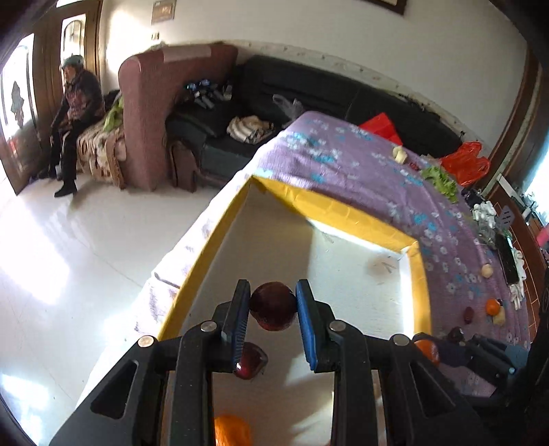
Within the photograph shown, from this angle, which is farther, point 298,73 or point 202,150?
point 298,73

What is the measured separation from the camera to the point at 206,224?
0.742 feet

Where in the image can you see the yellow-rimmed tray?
(329, 209)

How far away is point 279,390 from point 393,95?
5.560 ft

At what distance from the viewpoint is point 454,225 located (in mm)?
352

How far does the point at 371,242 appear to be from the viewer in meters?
0.24

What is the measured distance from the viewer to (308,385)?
13.8 cm

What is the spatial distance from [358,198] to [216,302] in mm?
255

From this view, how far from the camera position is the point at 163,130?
1.00 metres

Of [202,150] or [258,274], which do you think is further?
[202,150]

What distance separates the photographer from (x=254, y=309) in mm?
112

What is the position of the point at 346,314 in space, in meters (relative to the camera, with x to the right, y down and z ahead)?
(0.071, 0.082, 0.187)

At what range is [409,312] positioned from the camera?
0.631 feet

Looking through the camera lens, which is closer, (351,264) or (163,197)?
(351,264)

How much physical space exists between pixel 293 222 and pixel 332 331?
0.583ft

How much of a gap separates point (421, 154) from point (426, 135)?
151 millimetres

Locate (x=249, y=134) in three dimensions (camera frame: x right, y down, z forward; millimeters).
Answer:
(-122, -486, 981)

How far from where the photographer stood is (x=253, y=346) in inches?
5.36

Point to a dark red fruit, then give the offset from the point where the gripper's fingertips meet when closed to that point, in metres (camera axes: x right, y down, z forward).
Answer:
(273,306), offset (0.000, 0.006, -0.022)
